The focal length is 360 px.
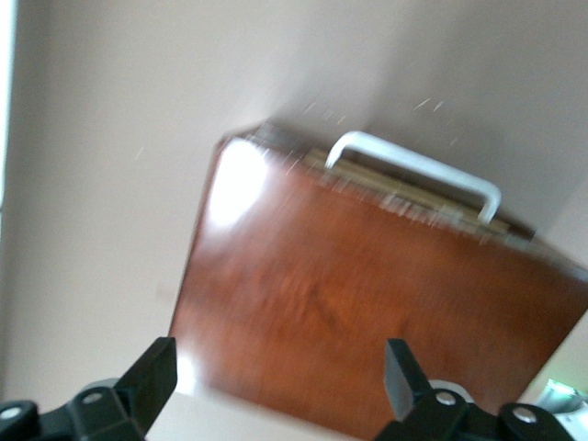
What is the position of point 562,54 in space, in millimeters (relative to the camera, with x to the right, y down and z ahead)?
(316, -202, 421)

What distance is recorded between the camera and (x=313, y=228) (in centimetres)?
29.6

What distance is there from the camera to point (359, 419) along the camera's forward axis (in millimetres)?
360

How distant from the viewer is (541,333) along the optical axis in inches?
12.29

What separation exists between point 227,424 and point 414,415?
2.179 feet

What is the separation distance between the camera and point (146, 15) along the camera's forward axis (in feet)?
1.465

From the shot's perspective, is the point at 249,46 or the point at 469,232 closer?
the point at 469,232

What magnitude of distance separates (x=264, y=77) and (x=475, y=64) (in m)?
0.262

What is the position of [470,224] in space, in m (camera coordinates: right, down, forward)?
(0.148, 0.000, 0.302)

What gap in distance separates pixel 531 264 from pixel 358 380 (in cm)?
18.6

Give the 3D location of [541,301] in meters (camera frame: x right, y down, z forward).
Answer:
(0.210, 0.066, 0.302)

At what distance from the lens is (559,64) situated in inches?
16.71

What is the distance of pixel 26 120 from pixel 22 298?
0.996 feet

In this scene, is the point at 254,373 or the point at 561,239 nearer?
the point at 254,373

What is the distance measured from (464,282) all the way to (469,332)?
0.051 meters

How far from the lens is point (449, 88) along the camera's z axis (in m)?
0.443

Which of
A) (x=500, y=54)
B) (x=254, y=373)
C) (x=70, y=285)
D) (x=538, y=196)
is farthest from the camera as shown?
(x=70, y=285)

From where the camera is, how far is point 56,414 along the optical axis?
0.355ft

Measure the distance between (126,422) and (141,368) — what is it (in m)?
0.035

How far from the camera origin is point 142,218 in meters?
0.538

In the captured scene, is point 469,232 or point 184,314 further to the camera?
point 184,314

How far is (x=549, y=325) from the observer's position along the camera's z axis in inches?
12.18

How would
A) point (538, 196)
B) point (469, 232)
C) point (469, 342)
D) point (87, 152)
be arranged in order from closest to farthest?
point (469, 232), point (469, 342), point (538, 196), point (87, 152)
